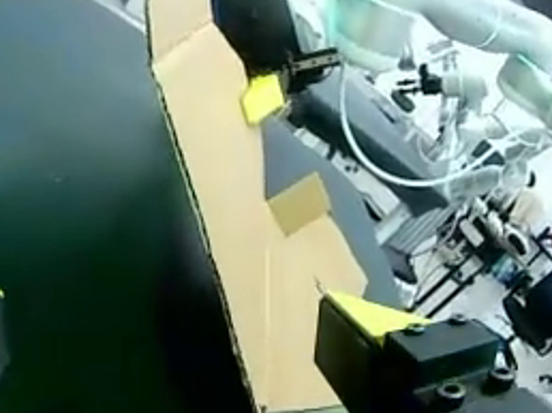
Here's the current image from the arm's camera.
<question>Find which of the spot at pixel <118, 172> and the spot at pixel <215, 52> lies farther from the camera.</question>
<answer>The spot at pixel <118, 172>.</answer>
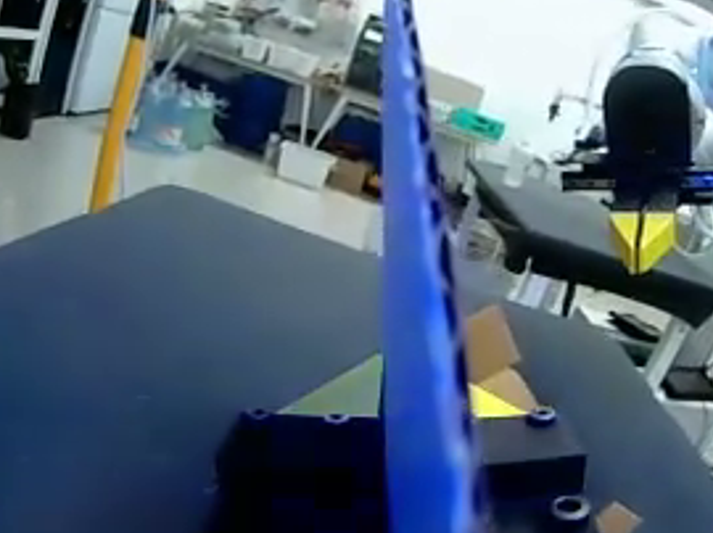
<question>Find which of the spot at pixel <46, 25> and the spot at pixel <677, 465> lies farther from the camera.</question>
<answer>The spot at pixel <46, 25>.</answer>
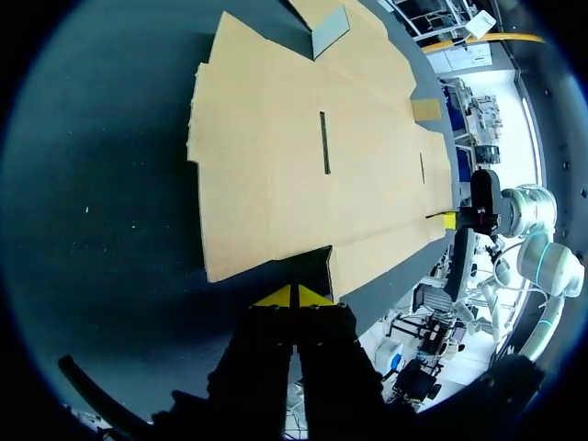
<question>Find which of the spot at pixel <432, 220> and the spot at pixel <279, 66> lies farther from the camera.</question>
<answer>The spot at pixel <432, 220>.</answer>
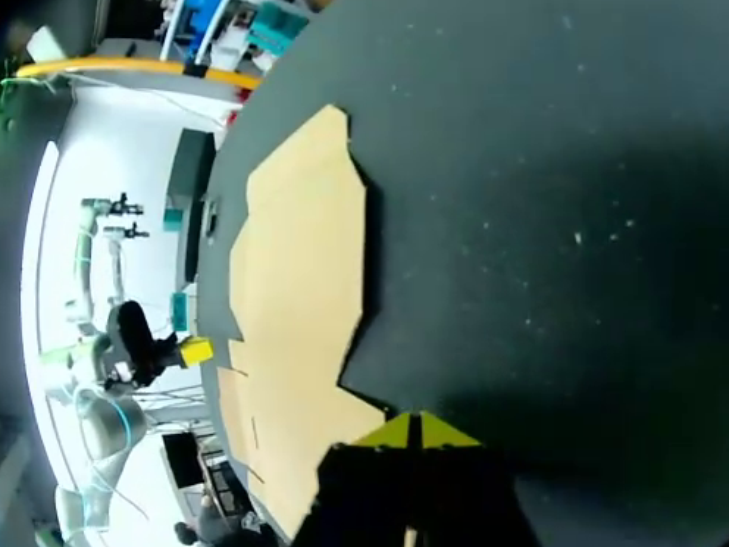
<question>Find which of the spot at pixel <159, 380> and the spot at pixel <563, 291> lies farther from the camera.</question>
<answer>The spot at pixel <159, 380>.</answer>
